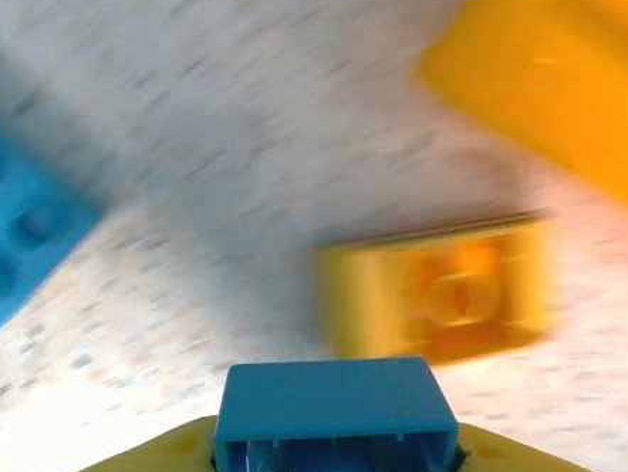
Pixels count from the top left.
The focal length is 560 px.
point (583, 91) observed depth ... 0.106 meters
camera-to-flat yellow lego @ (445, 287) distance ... 0.130 meters
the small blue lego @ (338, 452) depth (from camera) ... 0.079 meters
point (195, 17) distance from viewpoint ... 0.131 meters
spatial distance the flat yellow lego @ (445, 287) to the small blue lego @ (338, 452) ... 0.061 meters
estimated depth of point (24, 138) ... 0.127 meters
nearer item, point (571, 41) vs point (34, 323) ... Point (571, 41)
